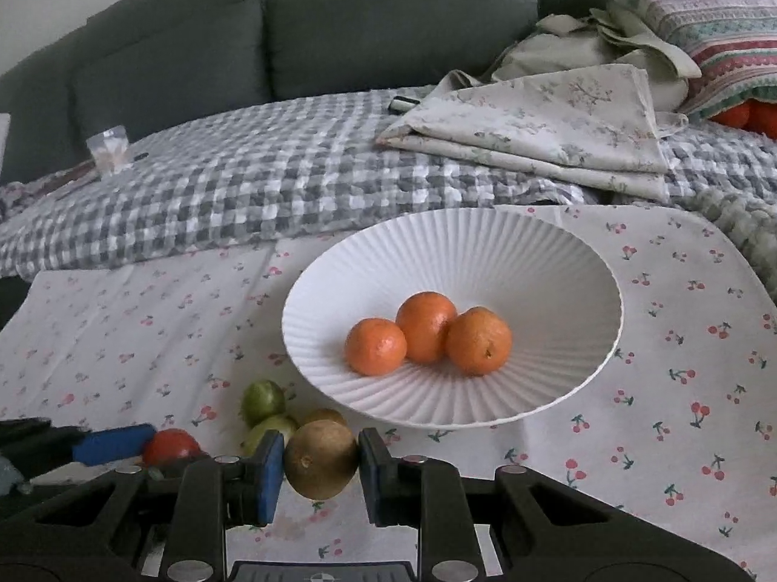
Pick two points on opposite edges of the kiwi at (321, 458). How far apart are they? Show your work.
Real size ≈ 2.4 cm
Endpoints: (321, 420), (321, 500)
Size in the image = 500 − 420 = 80 px
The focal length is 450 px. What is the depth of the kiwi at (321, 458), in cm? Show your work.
Depth = focal length × real size ÷ size in the image = 450 × 2.4 ÷ 80 = 13.5 cm
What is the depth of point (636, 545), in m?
0.053
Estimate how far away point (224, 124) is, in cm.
79.9
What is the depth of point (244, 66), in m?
0.868
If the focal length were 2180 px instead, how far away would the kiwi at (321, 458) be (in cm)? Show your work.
Depth = focal length × real size ÷ size in the image = 2180 × 2.4 ÷ 80 = 65.4 cm
